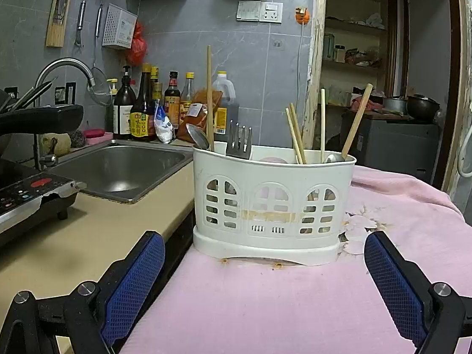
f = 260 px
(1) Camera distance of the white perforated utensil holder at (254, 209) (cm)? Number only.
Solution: 27.7
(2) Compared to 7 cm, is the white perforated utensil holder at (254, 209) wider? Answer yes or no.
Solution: yes
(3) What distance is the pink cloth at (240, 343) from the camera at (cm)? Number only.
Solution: 17.4
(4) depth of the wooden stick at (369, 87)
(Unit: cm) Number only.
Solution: 30.2
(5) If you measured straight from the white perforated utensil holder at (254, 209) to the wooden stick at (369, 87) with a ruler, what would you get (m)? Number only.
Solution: 0.207
